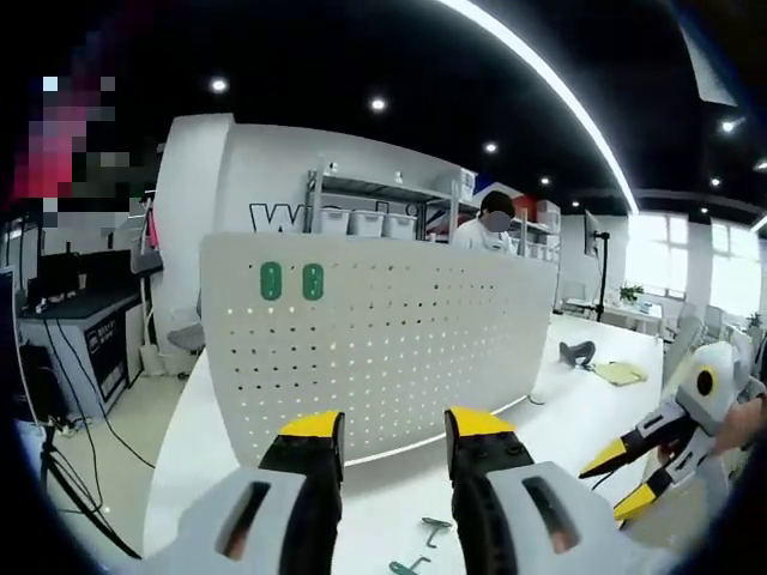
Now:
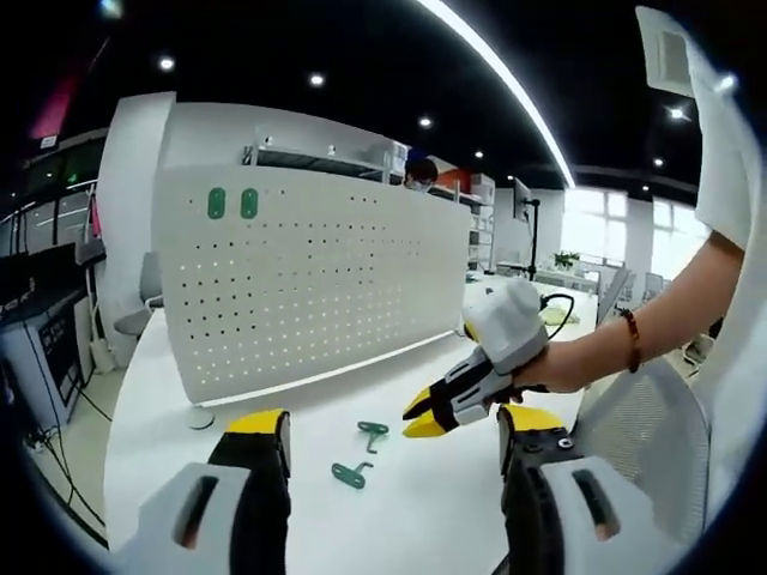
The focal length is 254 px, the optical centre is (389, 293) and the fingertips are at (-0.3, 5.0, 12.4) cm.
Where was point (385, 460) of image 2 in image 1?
[443, 555]
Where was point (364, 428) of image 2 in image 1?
[428, 522]
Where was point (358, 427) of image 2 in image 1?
[422, 520]
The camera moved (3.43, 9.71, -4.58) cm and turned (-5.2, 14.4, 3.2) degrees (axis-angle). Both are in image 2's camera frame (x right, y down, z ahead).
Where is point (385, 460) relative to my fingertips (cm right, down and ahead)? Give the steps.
In image 1: (443, 555)
Lens distortion: too large to triangulate
Depth by eye ≈ 27.4 cm
Right of the camera ≈ -0.6 cm
Down from the camera ≈ 21.4 cm
Offset = (right, down, depth) − fingertips = (-0.6, 21.4, 27.4) − (-0.3, 5.0, 12.4) = (-0.3, 16.4, 15.0) cm
Would the fingertips close on that exact spot? no
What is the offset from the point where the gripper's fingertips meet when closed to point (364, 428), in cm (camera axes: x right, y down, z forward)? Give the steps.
In image 1: (428, 522)
Lens distortion: too large to triangulate
Depth by eye ≈ 32.3 cm
Right of the camera ≈ -3.6 cm
Down from the camera ≈ 19.2 cm
Offset = (right, down, depth) − fingertips = (-3.6, 19.2, 32.3) − (-0.3, 5.0, 12.4) = (-3.3, 14.2, 19.9) cm
Would the fingertips close on that exact spot? no
